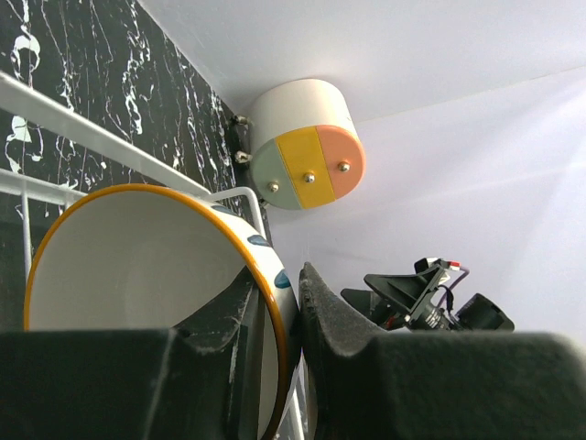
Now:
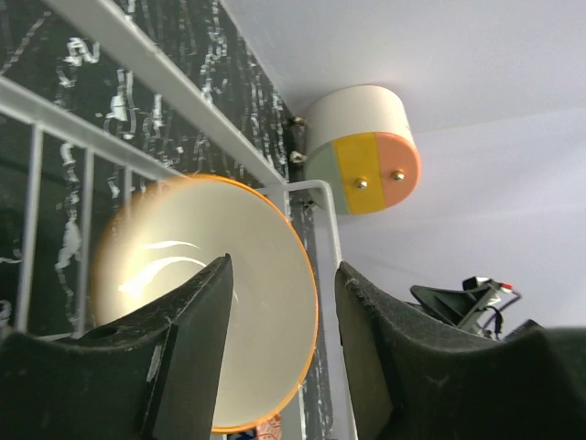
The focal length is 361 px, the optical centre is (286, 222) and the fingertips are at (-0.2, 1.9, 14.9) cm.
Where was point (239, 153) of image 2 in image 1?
[151, 169]
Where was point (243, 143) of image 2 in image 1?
[151, 160]
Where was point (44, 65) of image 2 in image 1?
out of view
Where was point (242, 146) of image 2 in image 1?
[151, 162]
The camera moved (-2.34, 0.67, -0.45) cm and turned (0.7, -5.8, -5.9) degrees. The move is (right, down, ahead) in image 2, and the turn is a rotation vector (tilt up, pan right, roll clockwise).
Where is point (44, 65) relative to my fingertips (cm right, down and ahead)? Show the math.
Same point in image 1: out of view, so can't triangulate
Depth ≈ 20.1 cm
Right of the camera ≈ -13.7 cm
Down from the camera ≈ -8.9 cm
From the fingertips = (right, down, depth) - fingertips = (-13.7, -8.9, 20.1) - (-0.2, 1.9, 14.9) = (-13.5, -10.8, 5.2) cm
Would the fingertips close on that exact spot? no
